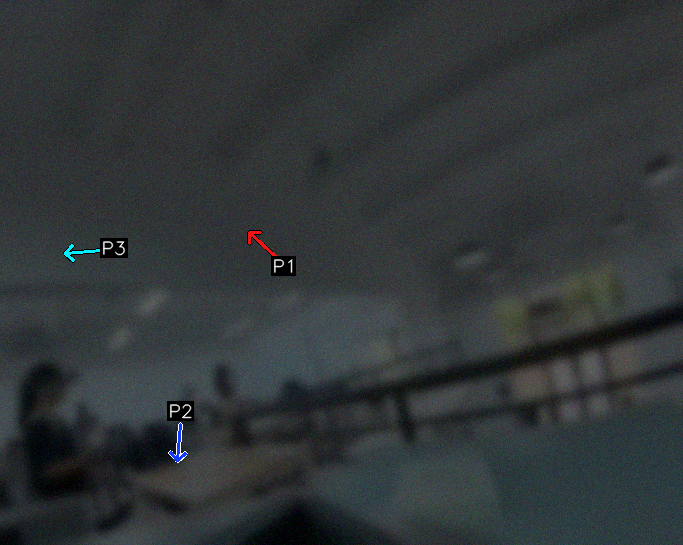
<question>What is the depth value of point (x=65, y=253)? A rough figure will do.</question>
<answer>1.7 m</answer>
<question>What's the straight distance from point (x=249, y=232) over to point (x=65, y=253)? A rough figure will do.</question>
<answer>1.9 m</answer>
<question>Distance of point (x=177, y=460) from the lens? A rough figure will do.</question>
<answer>1.9 m</answer>
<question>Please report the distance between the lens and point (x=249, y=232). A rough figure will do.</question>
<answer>3.4 m</answer>
